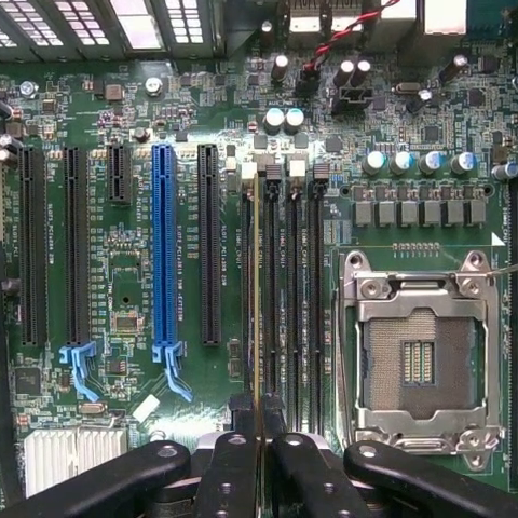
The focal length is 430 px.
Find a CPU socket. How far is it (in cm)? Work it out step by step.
Location: (421, 351)
Edges: (352, 360), (500, 360)
Size in pixels = 500 - 352 = 148 px
Actual size ~ 6.9 cm
Depth = focal length * actual size / size in pixels = 430 * 6.9 / 148 = 20.0 cm
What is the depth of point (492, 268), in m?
0.197
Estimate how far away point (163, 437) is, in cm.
19.9
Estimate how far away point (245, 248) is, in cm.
19.7
